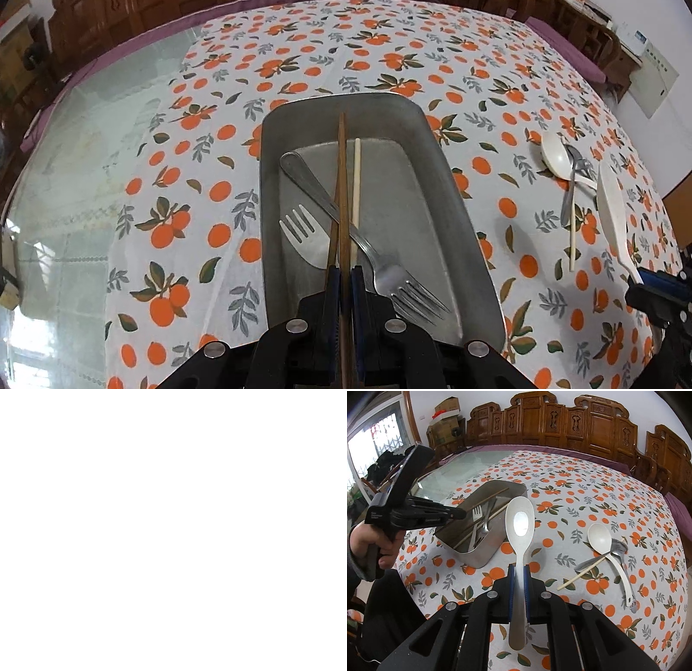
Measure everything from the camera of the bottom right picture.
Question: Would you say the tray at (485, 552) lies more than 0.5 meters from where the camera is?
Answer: Nope.

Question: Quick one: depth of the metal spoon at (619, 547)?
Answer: 0.209 meters.

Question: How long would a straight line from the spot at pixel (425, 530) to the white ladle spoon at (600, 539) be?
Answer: 0.441 meters.

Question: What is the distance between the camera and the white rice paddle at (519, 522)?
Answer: 0.153 meters.

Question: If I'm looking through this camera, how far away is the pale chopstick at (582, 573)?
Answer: 0.200 meters.

